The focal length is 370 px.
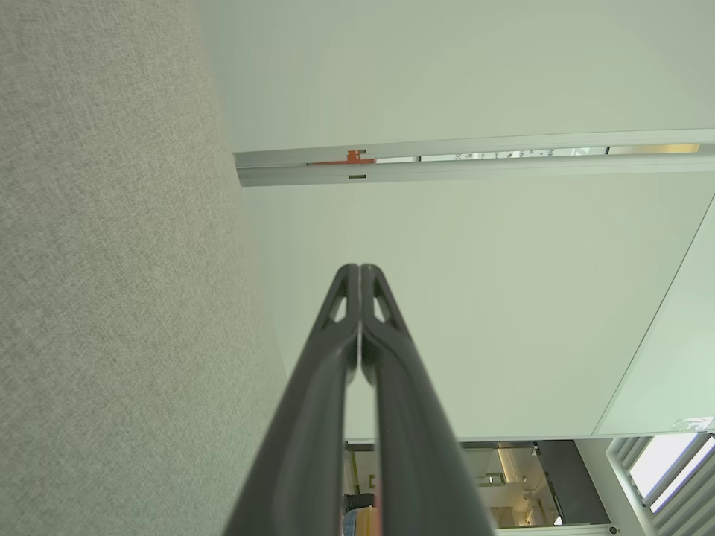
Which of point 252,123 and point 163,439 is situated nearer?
point 163,439

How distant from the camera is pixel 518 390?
1119 mm

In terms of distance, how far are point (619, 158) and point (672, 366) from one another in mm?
740

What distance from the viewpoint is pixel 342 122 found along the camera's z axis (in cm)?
67.1

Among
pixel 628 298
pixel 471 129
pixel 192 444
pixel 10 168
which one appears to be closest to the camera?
pixel 10 168

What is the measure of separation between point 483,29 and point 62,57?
0.610m

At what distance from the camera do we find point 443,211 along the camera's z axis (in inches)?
30.53

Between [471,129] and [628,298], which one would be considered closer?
[471,129]

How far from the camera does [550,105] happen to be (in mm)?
636

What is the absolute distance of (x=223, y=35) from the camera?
59.2 cm

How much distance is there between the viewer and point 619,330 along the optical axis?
38.25 inches

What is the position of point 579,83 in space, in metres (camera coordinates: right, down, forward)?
(0.385, -0.320, 0.614)

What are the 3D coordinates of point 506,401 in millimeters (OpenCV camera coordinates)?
(468, 418, 1155)

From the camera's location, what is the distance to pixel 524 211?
77.1 centimetres

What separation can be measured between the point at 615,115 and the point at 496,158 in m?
0.213

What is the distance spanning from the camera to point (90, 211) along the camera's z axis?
0.592 ft

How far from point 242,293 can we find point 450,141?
500 millimetres

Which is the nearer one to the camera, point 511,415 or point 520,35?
point 520,35

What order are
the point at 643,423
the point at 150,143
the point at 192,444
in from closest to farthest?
the point at 150,143 < the point at 192,444 < the point at 643,423

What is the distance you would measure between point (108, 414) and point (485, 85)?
2.266ft

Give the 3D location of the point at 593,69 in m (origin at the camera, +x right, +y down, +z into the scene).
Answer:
(0.403, -0.338, 0.599)

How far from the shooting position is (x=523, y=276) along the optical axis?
0.869m

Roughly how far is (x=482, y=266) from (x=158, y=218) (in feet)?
2.471
